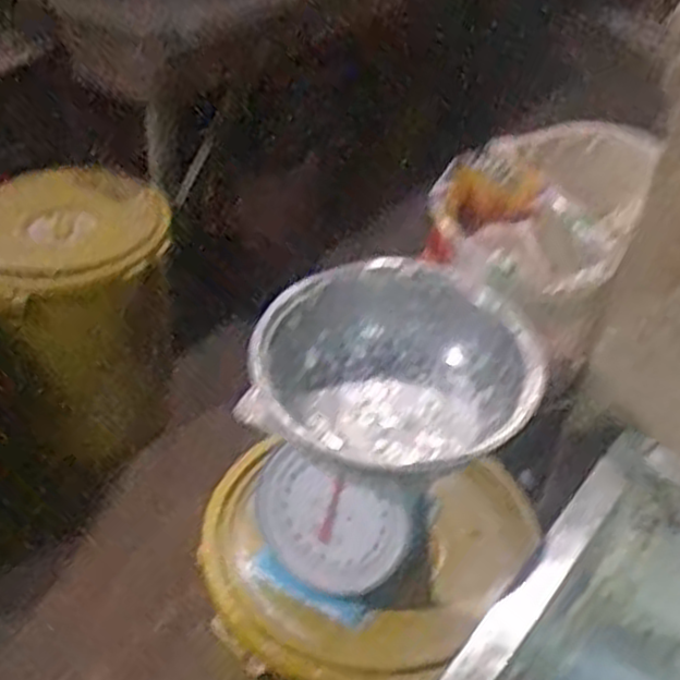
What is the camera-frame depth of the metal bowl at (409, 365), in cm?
94.0
